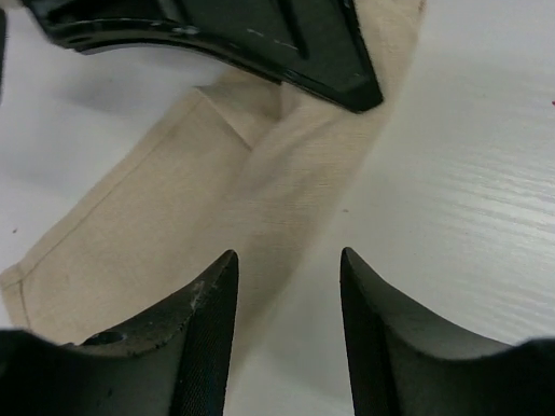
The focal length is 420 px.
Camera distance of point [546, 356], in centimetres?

about 3.3 cm

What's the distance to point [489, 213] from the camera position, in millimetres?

about 172 mm

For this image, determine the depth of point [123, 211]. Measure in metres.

about 0.229 m

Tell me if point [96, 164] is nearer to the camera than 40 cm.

yes

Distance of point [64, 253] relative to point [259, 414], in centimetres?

about 13.8 cm

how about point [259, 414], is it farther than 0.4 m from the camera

no

